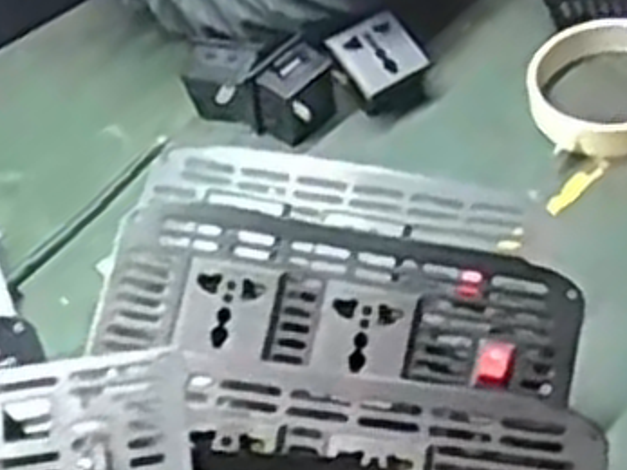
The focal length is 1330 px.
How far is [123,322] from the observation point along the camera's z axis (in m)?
0.549

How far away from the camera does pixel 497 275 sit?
52.8cm

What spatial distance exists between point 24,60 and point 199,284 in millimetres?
285

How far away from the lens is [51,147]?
2.335 ft

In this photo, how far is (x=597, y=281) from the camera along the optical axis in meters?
0.555

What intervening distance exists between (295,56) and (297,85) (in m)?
0.015

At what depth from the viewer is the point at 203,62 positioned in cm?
68.1

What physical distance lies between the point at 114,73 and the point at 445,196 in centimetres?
24.5

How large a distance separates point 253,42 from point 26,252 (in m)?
0.151

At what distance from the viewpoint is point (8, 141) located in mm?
722

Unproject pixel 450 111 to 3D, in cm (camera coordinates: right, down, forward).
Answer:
(6.8, -6.1, 65.4)

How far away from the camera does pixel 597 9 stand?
683mm

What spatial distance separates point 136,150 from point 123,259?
0.488 feet

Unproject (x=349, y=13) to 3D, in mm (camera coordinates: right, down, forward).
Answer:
(18, -112, 672)

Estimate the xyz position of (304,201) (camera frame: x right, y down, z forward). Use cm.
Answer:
(-0.3, -1.5, 59.0)

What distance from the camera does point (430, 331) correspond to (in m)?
0.532

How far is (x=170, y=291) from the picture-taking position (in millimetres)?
544

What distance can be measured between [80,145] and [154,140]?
42 mm
